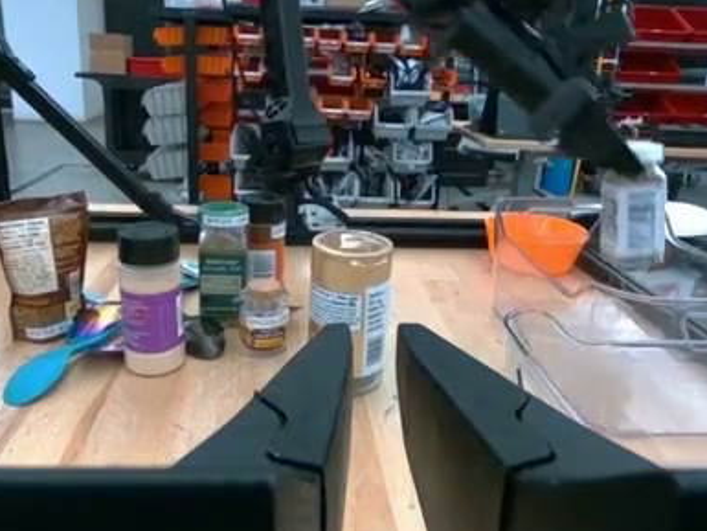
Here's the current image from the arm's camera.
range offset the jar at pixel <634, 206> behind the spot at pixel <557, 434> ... 46.5 centimeters.
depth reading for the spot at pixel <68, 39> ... 415.9 centimeters.
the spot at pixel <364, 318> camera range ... 41.4 centimeters.
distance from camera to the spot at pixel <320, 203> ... 78.8 centimeters.
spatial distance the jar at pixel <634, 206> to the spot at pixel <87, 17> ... 460.6 centimeters.
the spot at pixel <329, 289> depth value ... 40.9 centimeters.
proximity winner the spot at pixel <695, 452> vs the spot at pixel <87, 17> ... The spot at pixel <695, 452>.
